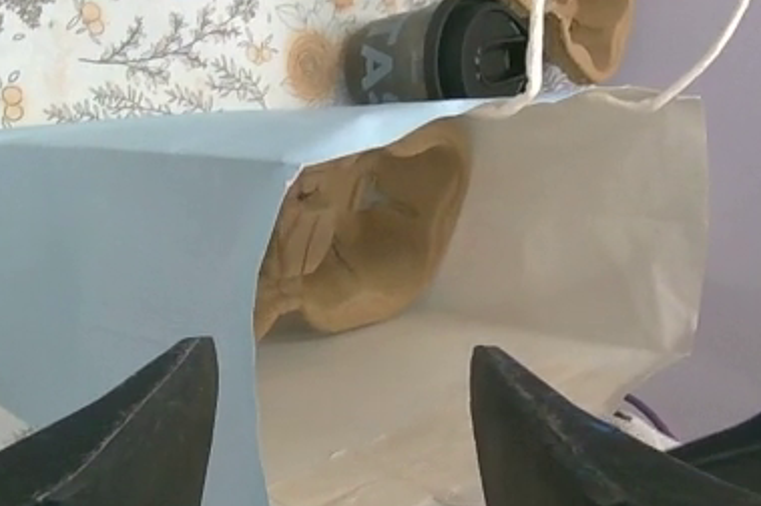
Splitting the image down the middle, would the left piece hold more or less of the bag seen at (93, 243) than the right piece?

more

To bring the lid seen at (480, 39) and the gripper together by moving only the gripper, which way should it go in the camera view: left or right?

right

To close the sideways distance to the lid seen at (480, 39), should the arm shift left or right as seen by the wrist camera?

right

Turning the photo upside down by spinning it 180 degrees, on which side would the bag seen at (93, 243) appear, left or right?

right

